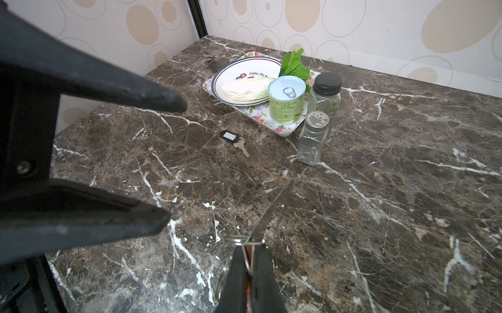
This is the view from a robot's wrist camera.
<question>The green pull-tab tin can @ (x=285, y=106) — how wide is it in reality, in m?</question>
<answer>0.07 m</answer>
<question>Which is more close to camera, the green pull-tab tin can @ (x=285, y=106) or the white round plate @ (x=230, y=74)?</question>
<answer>the green pull-tab tin can</answer>
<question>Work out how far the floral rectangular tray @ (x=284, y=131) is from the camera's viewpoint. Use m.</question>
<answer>0.37 m</answer>
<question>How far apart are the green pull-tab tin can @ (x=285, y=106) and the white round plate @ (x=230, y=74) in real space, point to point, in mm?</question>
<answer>236 mm</answer>
